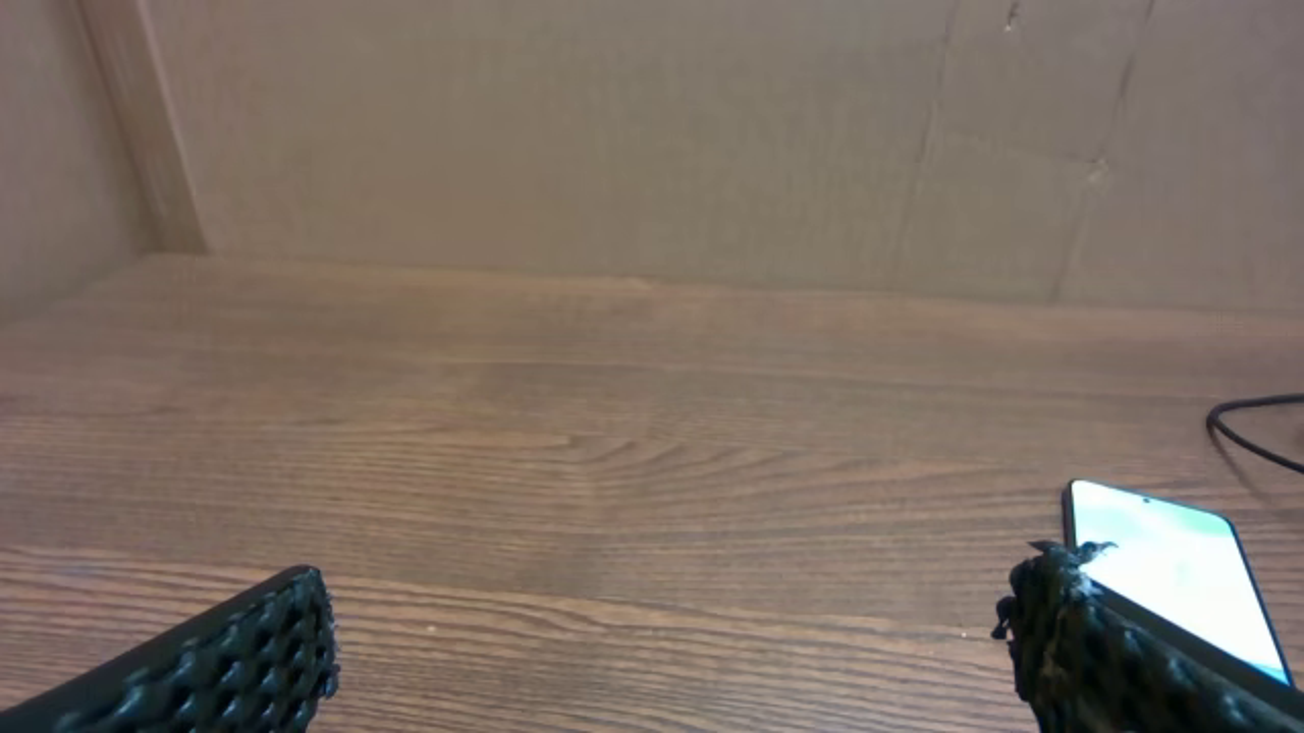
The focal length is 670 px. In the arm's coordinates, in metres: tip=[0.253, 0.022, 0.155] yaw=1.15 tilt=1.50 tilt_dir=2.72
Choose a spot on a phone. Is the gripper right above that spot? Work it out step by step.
Phone: pixel (1174, 567)
Going straight down, the gripper lands: below the image
Error right in the image ~ 0.257 m
Error up in the image ~ 0.161 m
Image right, in the arm's axes = (cos(yaw), sin(yaw)) = (cos(1.15), sin(1.15)) = (0.408, 0.913)
Image up, in the arm's axes = (-sin(yaw), cos(yaw)) = (-0.913, 0.408)
Move = error right * image right + error up * image up = 0.257 * (0.408, 0.913) + 0.161 * (-0.913, 0.408) = (-0.042, 0.300) m
Goal = tip + move = (0.253, 0.022) + (-0.042, 0.300) = (0.211, 0.322) m
Distance to move = sqrt((-0.042)**2 + 0.300**2) = 0.303 m
Lined up (within 0.02 m)? 0.303 >= 0.02, so no
